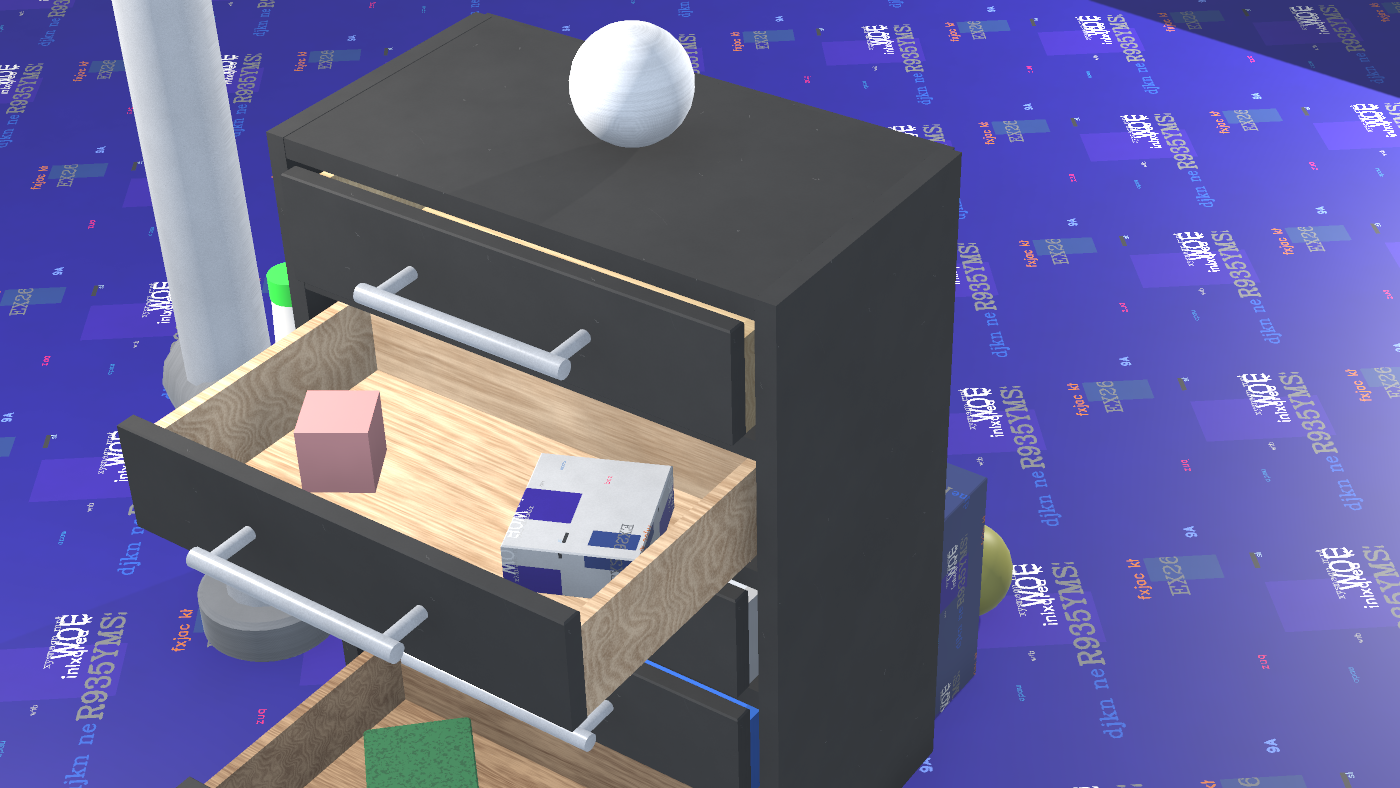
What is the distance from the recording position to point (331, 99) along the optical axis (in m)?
1.255

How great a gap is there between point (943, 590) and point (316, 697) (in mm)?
394

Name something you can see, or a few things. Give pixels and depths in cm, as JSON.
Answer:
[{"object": "cube", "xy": [340, 441], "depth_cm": 120.8}]

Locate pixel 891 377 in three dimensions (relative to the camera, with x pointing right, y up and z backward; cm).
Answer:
(10.3, 0.9, -120.1)

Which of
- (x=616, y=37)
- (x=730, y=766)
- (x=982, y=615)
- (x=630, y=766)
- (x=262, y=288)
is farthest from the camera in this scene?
(x=262, y=288)

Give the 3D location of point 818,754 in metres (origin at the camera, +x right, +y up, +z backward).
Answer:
(0.067, -0.205, -1.278)

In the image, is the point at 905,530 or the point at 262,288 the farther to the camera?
the point at 262,288

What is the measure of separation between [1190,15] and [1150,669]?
102.7cm

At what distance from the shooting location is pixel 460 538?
3.911ft

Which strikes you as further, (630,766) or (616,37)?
(630,766)

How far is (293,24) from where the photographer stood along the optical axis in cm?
235.0

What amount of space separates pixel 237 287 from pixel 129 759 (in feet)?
1.045

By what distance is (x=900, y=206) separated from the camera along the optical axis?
1146 mm

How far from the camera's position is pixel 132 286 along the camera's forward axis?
6.312 ft

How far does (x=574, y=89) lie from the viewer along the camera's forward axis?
1.175 m

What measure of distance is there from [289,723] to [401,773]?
0.248 feet

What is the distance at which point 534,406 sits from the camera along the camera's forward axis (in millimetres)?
1259

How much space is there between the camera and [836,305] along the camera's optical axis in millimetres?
1120
